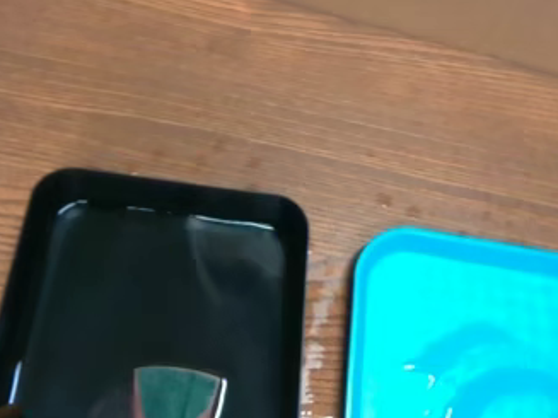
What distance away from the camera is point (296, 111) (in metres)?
0.493

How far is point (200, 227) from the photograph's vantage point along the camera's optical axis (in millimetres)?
420

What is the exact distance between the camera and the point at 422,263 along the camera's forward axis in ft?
1.433

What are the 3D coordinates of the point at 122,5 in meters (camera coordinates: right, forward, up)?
(-0.141, 0.518, 0.183)

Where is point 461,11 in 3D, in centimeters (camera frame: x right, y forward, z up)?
(17.3, 52.5, 18.7)

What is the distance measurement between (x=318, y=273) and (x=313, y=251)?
1.9cm

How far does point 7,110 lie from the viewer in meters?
0.449

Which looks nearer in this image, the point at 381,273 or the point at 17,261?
the point at 17,261

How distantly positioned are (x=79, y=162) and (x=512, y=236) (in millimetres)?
360

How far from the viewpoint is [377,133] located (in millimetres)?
495

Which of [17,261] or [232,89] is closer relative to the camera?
[17,261]

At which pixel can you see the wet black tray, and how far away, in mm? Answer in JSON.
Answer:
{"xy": [40, 256], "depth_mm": 388}

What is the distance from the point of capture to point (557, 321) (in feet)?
1.415

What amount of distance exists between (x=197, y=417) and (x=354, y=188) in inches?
8.78

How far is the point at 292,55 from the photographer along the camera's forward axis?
0.522m

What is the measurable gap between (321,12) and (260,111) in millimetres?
139

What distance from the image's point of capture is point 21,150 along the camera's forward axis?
0.434 metres

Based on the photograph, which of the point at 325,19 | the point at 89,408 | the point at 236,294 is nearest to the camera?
the point at 89,408
